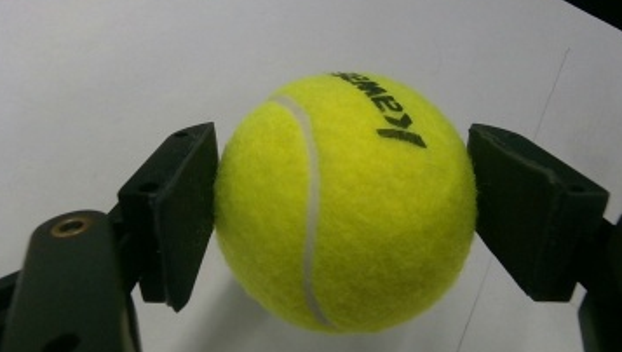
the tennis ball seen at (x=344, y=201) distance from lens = 6.4 centimetres.
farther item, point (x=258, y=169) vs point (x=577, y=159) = Point (x=577, y=159).
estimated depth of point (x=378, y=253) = 6.6 centimetres.
